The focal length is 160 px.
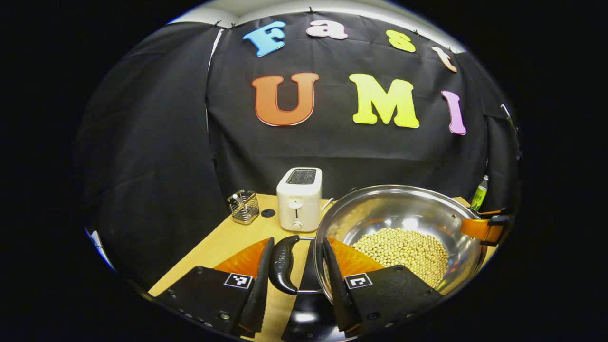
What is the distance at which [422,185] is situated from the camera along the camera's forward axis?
0.615 m

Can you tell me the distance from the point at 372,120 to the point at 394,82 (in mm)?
282

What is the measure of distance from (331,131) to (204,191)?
676 mm

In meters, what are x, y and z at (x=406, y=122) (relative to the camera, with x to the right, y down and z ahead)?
(0.489, -0.271, 0.561)

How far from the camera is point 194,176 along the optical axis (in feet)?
1.882

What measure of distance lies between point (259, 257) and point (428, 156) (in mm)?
826

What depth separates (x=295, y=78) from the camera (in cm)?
56.6

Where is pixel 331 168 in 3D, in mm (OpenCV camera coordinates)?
(126, -21, 658)

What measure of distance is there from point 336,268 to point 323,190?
0.611 metres

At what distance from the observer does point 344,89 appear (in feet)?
1.867

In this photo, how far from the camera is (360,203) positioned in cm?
20.6

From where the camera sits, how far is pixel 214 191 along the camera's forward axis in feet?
2.204

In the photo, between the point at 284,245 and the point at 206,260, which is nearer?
the point at 284,245

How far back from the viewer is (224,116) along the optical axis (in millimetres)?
616

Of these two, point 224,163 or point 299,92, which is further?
point 224,163

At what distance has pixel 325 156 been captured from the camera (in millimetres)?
649

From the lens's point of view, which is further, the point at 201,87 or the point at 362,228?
the point at 201,87
